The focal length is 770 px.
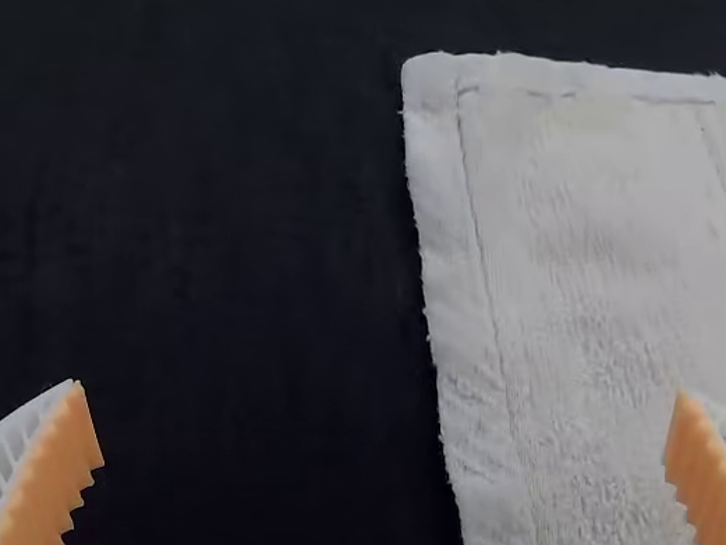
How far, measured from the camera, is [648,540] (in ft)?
0.459

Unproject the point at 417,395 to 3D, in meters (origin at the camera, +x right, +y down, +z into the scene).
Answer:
(0.011, 0.024, 0.152)

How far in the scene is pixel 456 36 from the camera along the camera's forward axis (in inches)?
7.59

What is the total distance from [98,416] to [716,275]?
0.143 m

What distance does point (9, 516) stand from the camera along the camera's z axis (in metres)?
0.089

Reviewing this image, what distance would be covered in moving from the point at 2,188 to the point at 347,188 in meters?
0.085

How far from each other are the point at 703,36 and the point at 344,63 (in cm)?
11.0

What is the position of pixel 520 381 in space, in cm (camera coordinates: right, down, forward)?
(3.2, 2.2, 15.4)

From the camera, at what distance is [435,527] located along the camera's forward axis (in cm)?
14.1

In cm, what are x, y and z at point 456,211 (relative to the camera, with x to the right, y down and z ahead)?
(2.1, -1.4, 17.0)

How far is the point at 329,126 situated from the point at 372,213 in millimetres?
25

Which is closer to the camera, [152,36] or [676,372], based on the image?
[676,372]

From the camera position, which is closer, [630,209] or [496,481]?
[496,481]

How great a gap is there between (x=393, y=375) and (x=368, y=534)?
0.108ft

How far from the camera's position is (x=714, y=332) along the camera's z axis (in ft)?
0.527

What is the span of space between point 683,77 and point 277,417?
0.466 ft

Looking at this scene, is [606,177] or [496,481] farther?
[606,177]

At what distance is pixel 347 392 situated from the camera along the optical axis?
5.97 inches

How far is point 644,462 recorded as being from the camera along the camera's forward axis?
0.147 metres

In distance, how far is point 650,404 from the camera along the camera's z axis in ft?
0.500

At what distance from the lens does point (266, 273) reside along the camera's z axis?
0.530ft
